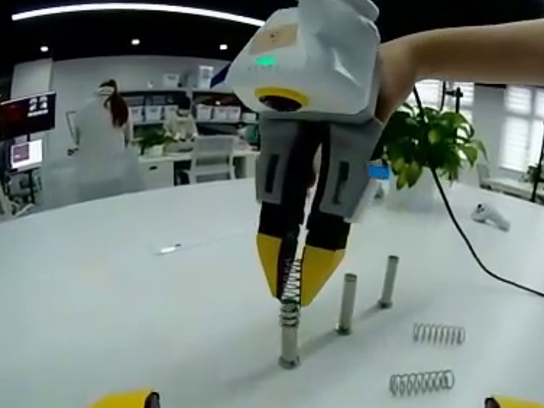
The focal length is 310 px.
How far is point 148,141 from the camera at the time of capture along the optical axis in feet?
11.07

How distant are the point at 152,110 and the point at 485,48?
575.6cm

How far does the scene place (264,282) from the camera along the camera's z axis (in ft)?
1.19

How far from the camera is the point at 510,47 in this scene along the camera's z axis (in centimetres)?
17.5

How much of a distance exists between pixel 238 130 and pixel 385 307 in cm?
554.6

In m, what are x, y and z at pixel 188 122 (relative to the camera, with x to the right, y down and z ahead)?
(-1.162, -1.141, 4.029)

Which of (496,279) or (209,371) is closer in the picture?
(209,371)

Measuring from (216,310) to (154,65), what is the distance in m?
5.96

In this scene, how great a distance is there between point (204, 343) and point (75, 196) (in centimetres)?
108.3

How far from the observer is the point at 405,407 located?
165 millimetres

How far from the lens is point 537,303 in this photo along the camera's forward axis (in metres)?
0.29

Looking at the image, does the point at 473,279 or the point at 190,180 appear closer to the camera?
the point at 473,279

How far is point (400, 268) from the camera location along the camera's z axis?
40.9 centimetres

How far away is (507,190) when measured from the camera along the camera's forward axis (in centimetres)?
264.6

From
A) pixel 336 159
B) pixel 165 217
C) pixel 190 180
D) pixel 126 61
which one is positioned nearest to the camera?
pixel 336 159

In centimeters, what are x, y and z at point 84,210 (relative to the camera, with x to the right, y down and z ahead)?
(-54.6, -0.7, 77.1)

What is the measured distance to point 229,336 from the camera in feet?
0.85

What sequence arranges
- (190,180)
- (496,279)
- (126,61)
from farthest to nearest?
1. (126,61)
2. (190,180)
3. (496,279)

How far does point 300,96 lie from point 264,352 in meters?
0.20

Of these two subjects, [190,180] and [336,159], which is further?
[190,180]

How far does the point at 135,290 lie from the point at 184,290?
6.5 centimetres

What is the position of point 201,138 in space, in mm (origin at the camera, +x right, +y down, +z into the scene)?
(-718, -675, 3010)

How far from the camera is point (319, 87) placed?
0.456ft
